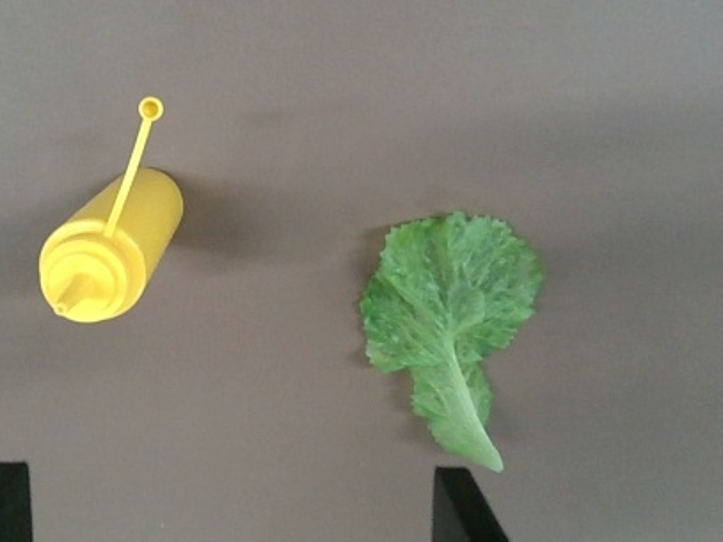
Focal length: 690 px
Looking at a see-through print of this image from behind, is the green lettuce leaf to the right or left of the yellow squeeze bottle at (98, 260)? left
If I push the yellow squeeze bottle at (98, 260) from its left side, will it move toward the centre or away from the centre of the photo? toward the centre
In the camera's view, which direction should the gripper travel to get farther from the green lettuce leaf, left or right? left
